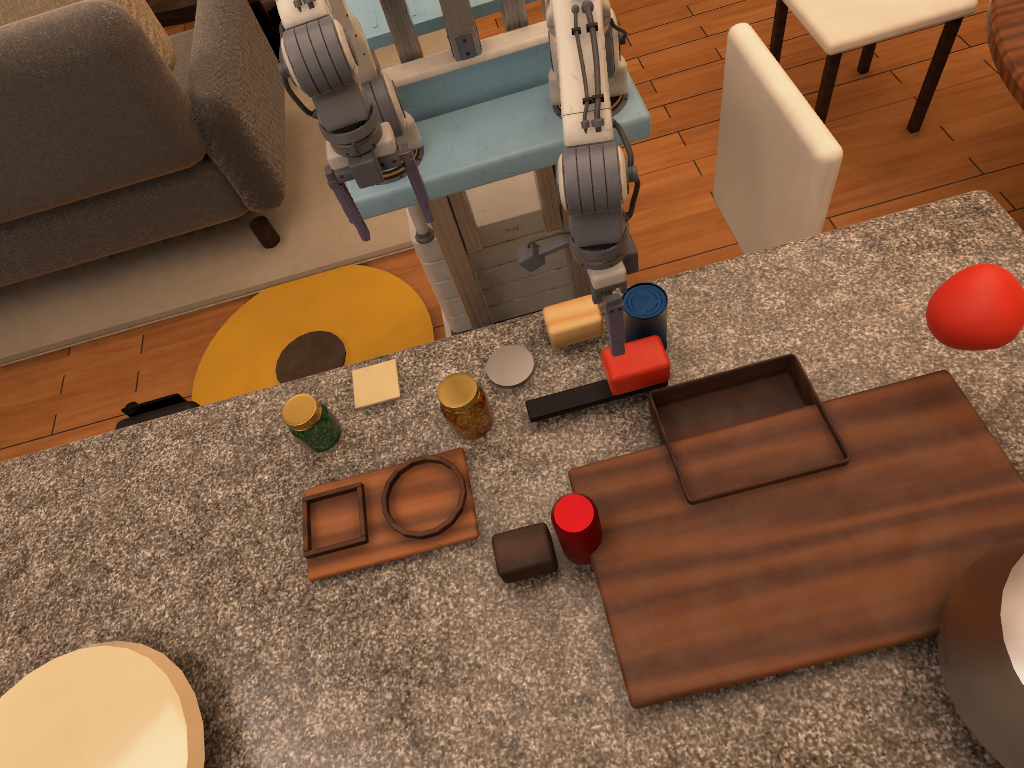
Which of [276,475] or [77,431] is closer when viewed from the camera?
[276,475]

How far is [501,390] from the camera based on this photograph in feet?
3.598

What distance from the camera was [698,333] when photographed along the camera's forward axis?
1.084m

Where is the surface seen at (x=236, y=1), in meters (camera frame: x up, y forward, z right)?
(1.473, 2.583, -1.061)

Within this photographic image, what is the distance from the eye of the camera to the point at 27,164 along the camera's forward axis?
2.118 m

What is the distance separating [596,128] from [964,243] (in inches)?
30.19

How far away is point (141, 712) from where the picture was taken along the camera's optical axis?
85.1 centimetres

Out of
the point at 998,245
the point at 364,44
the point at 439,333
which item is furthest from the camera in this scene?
the point at 439,333

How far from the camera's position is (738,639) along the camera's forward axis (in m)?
0.803

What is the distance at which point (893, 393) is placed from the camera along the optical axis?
928 millimetres

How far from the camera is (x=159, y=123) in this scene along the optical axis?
210.1 cm

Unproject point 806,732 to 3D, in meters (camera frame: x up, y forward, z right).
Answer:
(-0.403, 0.776, 0.340)

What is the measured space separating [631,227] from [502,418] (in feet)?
5.177

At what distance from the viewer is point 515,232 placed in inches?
69.16

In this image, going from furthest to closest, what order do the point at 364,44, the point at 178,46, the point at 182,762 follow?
the point at 178,46, the point at 364,44, the point at 182,762

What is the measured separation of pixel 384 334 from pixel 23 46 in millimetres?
1295

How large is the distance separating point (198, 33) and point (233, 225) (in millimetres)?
734

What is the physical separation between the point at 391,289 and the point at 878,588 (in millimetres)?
1992

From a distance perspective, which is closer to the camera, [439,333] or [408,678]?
[408,678]

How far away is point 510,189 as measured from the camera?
1766mm

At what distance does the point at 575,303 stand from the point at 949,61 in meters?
2.442

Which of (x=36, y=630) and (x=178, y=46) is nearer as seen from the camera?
(x=36, y=630)

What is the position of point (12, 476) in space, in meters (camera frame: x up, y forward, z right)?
(-0.164, 1.193, -0.888)
